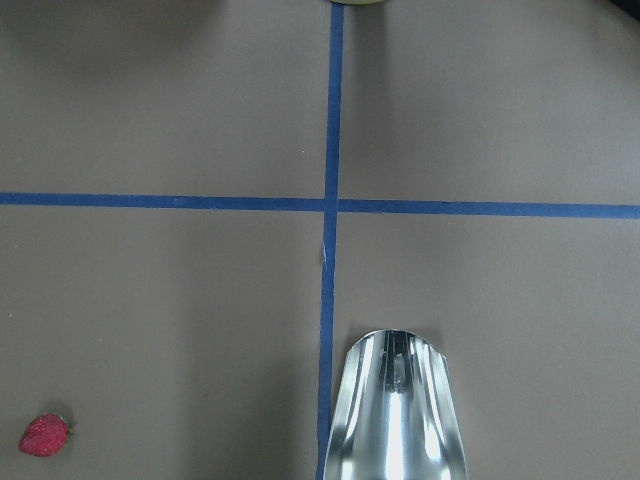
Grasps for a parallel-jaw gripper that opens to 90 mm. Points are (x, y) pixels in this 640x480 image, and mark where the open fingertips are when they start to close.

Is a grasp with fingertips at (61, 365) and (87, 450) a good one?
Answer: No

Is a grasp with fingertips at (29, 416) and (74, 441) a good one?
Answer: Yes

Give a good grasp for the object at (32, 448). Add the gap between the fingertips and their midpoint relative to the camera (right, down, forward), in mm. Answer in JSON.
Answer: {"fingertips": [[35, 403], [67, 462]], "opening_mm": 53, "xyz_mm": [-215, 154, 366]}

